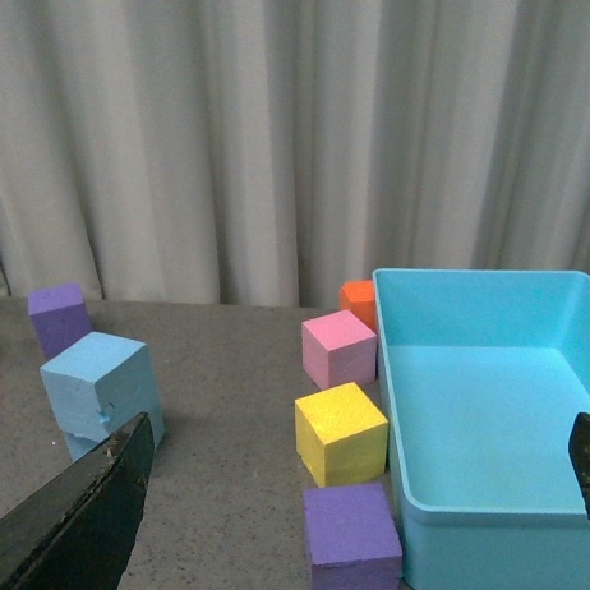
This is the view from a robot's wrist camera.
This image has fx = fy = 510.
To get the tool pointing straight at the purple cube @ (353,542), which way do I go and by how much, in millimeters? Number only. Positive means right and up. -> 19, -218
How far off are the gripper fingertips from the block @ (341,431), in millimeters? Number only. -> 313
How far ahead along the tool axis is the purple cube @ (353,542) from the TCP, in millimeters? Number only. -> 130
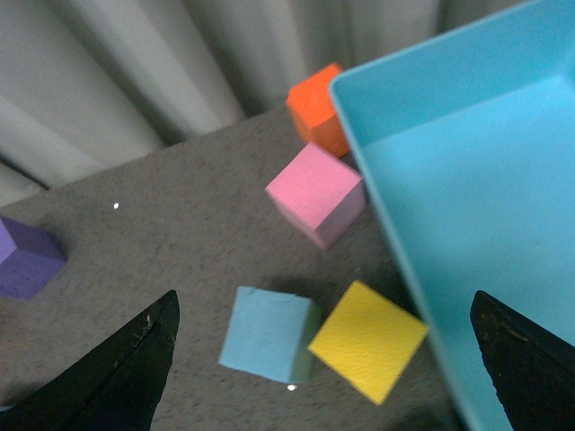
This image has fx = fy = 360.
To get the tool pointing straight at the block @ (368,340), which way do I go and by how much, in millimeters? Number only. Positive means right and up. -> 45, -117
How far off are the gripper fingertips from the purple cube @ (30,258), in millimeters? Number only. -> 389
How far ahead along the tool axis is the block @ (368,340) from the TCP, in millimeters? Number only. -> 88
